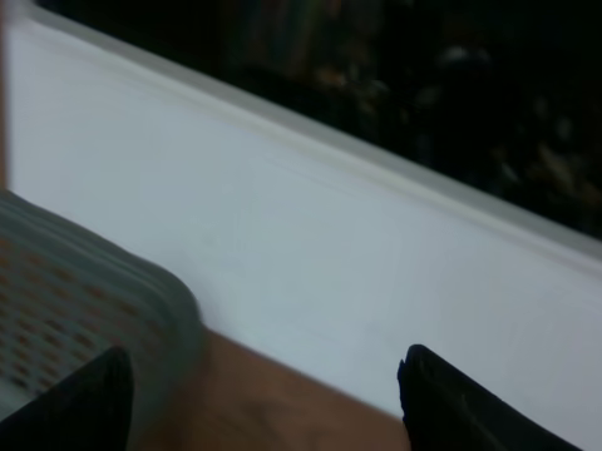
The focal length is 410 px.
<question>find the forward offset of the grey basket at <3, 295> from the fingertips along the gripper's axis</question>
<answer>About 10.5 inches.</answer>
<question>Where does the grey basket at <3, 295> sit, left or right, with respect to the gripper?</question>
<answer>Left.</answer>
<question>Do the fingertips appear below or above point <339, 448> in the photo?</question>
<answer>Above.</answer>
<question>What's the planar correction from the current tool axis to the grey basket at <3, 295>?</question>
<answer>10.4 inches to the left, then 6.8 inches down.</answer>
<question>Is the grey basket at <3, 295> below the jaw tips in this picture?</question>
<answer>No.</answer>
